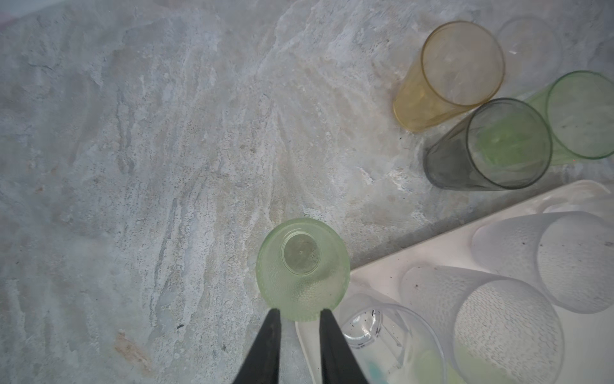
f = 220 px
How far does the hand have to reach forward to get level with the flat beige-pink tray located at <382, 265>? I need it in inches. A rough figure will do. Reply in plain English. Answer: Roughly 5 in ahead of the tips.
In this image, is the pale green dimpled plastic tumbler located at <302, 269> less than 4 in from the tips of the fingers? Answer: yes
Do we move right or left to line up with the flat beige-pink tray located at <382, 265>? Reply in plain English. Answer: The answer is right.
